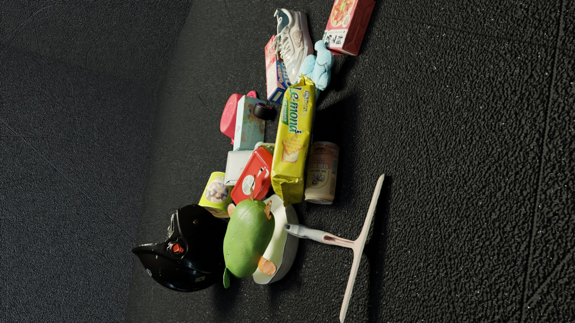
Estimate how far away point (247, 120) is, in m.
1.183
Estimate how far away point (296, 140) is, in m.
0.818
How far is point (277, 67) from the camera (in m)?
1.107
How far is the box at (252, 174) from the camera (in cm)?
100.0
